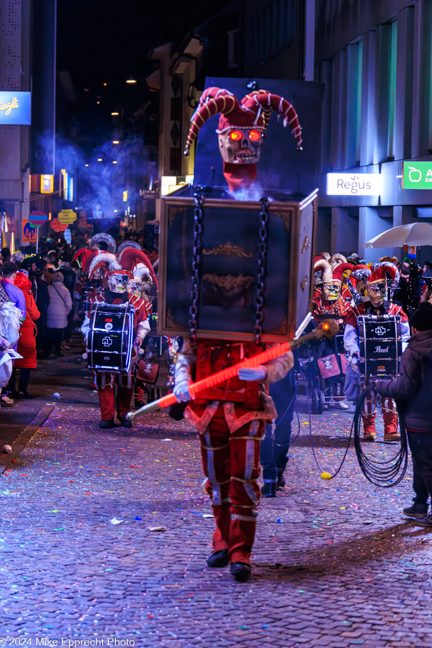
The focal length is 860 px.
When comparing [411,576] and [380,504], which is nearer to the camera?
[411,576]

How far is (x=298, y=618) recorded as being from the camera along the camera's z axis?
477cm

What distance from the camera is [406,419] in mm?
6727

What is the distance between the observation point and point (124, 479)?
8.02 m

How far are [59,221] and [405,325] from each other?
37.1 m

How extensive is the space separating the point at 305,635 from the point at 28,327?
29.6 feet

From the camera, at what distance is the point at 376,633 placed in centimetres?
459

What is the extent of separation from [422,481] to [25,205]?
34529mm

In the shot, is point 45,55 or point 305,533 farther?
point 45,55

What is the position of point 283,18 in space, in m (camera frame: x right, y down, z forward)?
(2.66, -12.09, 34.00)

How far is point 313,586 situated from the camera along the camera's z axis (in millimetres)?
5277

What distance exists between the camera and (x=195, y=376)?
18.4 feet

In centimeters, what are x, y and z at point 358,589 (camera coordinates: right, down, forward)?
(87, 162, 524)

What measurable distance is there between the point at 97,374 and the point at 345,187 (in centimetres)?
1439

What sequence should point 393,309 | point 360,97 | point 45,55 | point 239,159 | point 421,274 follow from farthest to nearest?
point 45,55 → point 360,97 → point 421,274 → point 393,309 → point 239,159

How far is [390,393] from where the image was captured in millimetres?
6664

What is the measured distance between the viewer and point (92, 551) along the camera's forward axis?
588 cm

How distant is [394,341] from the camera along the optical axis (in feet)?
31.8

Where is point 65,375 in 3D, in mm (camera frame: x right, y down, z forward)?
(-2673, 915, 15242)

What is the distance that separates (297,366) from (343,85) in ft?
64.9

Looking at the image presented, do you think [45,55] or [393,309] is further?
[45,55]

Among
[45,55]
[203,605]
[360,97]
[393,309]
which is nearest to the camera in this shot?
[203,605]

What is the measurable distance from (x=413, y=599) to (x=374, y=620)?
1.42 feet
